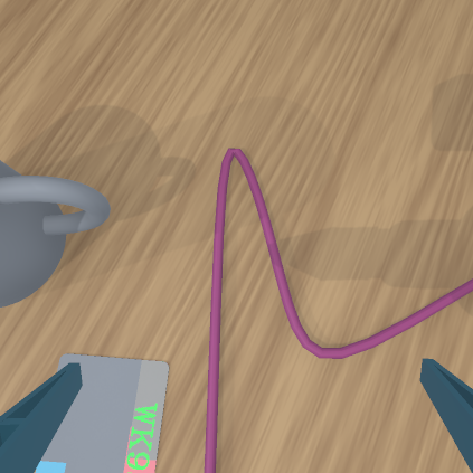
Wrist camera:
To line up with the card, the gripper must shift left.
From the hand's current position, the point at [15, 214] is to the left.
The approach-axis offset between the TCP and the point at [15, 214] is 3 inches.
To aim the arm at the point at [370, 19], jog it 3 inches right and 5 inches up.
